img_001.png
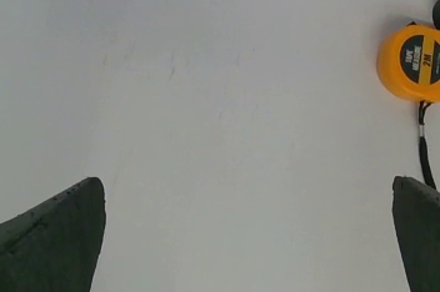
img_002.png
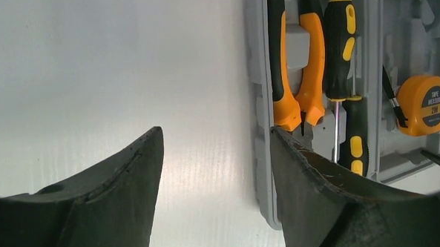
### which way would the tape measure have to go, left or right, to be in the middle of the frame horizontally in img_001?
left

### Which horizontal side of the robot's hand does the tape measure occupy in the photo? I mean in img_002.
right

